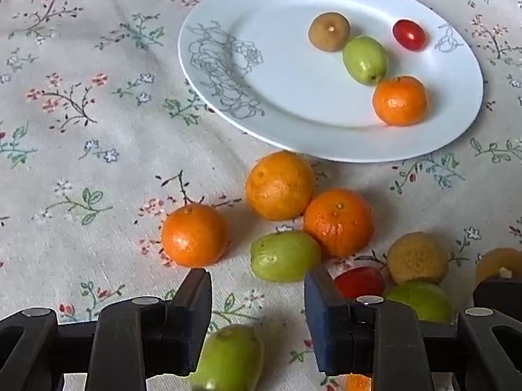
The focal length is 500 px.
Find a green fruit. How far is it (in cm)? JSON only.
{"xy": [281, 256], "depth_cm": 21.5}
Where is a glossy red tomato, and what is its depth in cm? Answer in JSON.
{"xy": [408, 32], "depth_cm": 34.0}
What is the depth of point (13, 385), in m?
0.07
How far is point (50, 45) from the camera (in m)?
0.33
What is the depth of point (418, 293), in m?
0.20
